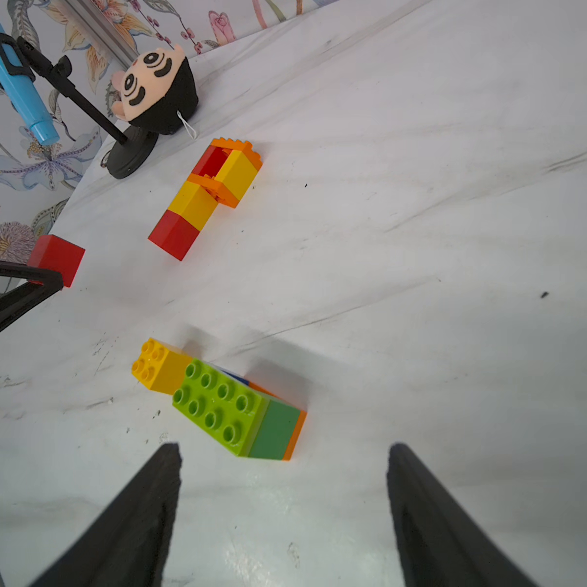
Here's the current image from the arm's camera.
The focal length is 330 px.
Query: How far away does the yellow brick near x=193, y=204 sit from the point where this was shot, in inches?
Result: 14.2 in
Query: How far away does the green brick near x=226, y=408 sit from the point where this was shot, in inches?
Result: 7.6 in
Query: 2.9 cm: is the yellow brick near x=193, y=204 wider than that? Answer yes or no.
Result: yes
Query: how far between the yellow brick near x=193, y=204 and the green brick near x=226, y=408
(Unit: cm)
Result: 23.4 cm
